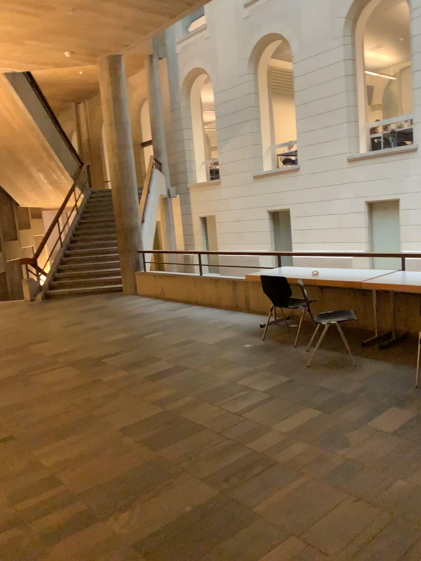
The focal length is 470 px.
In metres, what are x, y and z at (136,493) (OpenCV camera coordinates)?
(-0.44, 1.24, 2.69)

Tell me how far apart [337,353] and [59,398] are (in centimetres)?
279

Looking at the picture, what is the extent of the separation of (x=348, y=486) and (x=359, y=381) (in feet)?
5.32

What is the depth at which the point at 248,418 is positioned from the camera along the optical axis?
354 centimetres

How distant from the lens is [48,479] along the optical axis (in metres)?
2.89

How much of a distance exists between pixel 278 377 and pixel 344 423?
108cm

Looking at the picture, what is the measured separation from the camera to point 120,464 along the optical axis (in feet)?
9.88

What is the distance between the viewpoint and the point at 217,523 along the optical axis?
2369 mm

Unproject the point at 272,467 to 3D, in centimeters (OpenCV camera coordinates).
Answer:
(37, 115, 284)

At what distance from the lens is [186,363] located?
16.4ft

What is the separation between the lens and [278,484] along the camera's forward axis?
8.70 ft

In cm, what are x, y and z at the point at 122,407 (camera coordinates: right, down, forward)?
(-75, 109, 392)

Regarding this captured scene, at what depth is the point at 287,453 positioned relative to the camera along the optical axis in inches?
117

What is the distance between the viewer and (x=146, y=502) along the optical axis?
8.53 feet

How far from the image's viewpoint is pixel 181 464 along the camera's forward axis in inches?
116
